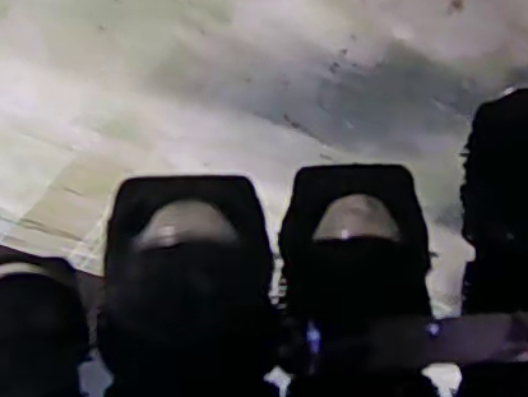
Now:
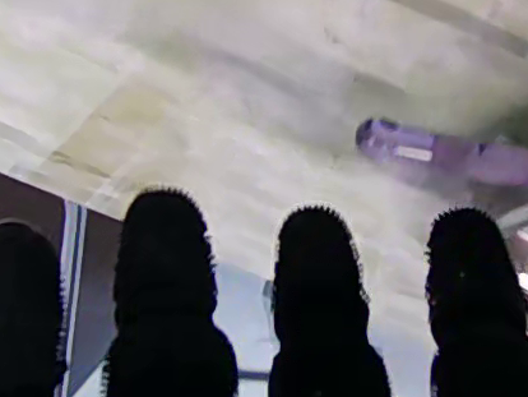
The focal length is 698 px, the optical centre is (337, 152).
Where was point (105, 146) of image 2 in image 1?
[73, 214]
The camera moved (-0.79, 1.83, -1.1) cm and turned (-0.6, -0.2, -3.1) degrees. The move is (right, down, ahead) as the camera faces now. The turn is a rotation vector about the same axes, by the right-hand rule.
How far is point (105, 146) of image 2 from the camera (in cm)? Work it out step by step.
In image 1: (73, 214)
Lens distortion: small
Without the rotation = (73, 214) rotated by (0.6, 0.2, 3.1) degrees = (73, 192)
Parallax in y = 192 - 146 = 46 px
Pixels from centre = 192 - 152 = 40 px
Depth = (focal length * move down - pixels from centre * move ahead) / parallax = (698 * 1.83 - 40 * (-1.1)) / 46 = (1277.34 - (-44)) / 46 = 1321.34 / 46 = 28.7 cm
